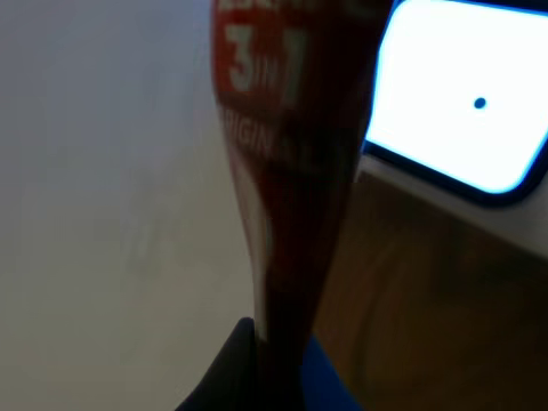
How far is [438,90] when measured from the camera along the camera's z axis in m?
0.155

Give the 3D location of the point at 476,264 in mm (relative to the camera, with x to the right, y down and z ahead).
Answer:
(117, 34, 216)

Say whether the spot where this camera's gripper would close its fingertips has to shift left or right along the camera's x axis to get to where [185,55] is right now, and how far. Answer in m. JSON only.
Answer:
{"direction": "left", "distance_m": 0.044}

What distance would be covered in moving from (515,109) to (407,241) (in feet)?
0.433

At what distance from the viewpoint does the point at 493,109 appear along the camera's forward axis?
143mm

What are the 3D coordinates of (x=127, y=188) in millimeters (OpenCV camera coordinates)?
(-90, -10, 226)

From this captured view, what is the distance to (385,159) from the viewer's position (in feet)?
0.568

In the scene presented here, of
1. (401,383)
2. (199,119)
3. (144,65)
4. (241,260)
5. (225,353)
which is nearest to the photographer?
(225,353)

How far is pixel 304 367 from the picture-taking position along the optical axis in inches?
2.64

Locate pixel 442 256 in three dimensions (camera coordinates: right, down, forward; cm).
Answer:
(10.5, 3.2, 23.3)

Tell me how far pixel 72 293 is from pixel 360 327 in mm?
213

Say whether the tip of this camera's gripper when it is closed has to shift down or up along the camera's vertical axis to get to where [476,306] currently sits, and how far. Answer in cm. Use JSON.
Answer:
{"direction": "down", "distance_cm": 2.4}

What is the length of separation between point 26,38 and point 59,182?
0.077 meters

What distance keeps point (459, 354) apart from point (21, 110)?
0.899 feet

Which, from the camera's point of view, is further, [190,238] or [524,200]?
[190,238]

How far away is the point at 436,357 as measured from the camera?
9.18 inches

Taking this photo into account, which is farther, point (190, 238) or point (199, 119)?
point (190, 238)

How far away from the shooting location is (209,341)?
0.357 m

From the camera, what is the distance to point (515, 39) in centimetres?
13.6

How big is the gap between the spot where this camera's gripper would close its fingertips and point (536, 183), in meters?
0.113

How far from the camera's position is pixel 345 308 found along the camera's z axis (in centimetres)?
30.0

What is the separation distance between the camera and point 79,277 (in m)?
0.252

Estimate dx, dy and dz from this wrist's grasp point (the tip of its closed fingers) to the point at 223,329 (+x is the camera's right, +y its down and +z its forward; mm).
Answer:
(-47, 85, 258)

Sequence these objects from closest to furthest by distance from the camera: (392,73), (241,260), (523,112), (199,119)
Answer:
(523,112) < (392,73) < (199,119) < (241,260)

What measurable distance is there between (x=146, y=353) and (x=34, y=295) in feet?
0.396

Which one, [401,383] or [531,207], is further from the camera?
[401,383]

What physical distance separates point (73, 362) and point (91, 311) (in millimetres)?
65
